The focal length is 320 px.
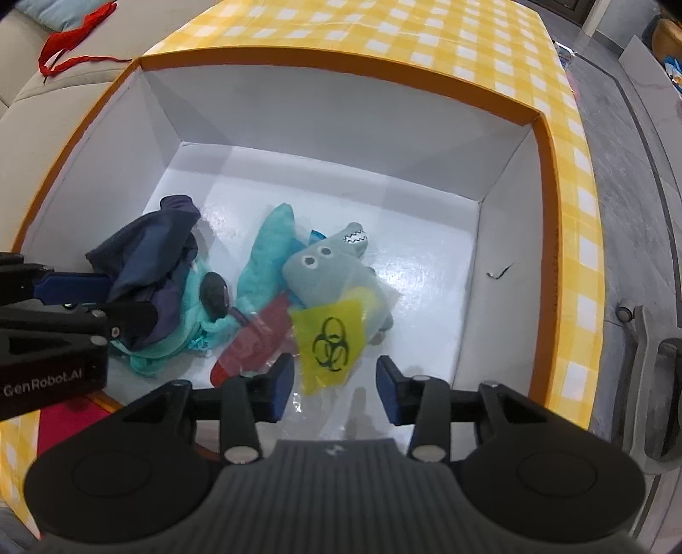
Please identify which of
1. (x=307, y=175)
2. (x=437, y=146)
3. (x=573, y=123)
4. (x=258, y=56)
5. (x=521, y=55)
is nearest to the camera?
(x=258, y=56)

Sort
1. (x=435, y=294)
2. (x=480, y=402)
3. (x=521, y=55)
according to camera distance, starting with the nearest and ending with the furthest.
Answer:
(x=480, y=402)
(x=435, y=294)
(x=521, y=55)

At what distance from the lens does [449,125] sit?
172 mm

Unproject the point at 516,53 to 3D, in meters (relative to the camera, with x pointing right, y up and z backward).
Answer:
(0.267, 0.348, -0.321)

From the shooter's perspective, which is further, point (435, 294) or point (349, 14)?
point (349, 14)

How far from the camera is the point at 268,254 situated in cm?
20.6

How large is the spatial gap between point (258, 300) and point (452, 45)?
1.318ft

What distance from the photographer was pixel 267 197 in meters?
0.244

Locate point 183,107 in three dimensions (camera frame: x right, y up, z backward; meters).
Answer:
(-0.127, 0.148, -0.210)

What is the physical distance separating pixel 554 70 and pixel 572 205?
280mm

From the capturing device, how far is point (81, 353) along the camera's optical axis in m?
0.088

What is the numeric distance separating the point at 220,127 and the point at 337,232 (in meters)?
0.134

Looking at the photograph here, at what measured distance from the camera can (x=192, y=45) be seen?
0.319 metres

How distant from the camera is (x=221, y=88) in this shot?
186 mm

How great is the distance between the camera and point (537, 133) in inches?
5.62

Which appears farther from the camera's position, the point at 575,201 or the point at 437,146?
the point at 575,201

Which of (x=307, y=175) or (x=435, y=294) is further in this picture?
(x=307, y=175)

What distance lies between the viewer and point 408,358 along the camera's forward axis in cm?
21.1

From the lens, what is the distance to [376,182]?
0.799 ft

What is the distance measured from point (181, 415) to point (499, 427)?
0.077 meters

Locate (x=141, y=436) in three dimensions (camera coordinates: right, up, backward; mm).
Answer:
(-43, -33, -55)

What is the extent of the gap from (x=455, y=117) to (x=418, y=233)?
0.093m

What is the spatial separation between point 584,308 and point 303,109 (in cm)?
28.0
